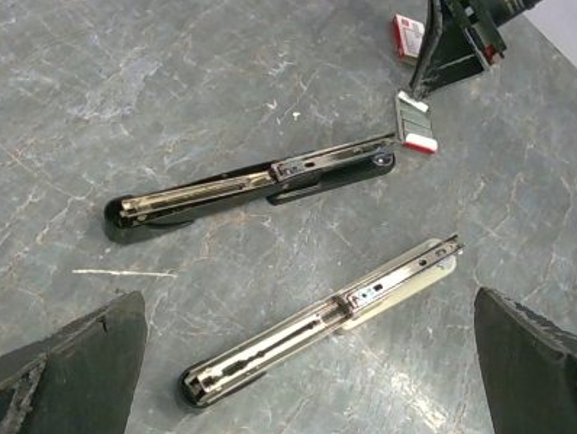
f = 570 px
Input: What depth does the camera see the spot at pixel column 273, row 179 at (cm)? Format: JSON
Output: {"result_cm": 46.3}
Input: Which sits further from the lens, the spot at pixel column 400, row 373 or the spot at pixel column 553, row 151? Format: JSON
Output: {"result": "spot at pixel column 553, row 151"}
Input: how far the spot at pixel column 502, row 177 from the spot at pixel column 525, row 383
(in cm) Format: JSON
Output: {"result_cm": 55.2}
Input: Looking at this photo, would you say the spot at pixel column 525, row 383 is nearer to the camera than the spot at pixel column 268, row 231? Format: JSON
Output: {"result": true}
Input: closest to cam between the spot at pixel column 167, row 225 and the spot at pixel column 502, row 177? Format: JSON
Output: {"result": "spot at pixel column 167, row 225"}
